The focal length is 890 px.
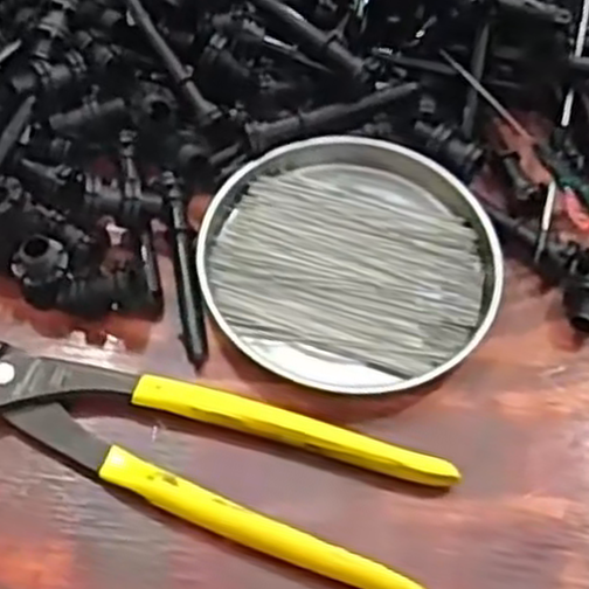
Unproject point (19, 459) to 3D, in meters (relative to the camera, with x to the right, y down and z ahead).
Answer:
(-0.115, 0.069, 0.372)

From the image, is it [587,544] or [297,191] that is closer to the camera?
[587,544]

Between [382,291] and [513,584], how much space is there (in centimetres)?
13.3

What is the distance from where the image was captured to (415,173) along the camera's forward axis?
17.47 inches

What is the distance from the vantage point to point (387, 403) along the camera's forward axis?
393 mm

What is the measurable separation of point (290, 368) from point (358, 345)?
0.033 meters

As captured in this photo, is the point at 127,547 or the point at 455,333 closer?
the point at 127,547

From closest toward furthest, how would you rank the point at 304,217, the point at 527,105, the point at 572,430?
the point at 572,430
the point at 304,217
the point at 527,105

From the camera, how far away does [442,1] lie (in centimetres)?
44.6

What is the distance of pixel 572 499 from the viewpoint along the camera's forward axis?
0.373m

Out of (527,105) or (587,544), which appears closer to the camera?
(587,544)

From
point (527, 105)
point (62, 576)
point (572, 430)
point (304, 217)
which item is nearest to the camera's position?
point (62, 576)

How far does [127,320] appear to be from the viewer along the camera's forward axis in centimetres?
40.5

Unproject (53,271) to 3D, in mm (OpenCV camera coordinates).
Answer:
(-107, -10, 390)

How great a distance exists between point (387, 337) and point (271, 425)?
2.71 inches

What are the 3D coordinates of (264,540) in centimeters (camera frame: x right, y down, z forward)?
(-1.2, 9.4, 35.2)

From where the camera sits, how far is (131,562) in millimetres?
348

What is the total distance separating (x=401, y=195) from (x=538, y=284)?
7.7 cm

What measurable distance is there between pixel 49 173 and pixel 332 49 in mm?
152

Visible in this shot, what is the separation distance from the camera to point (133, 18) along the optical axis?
44.7cm

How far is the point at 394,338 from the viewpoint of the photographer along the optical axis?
1.329 ft

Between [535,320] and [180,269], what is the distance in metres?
0.164

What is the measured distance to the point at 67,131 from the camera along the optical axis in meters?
0.429
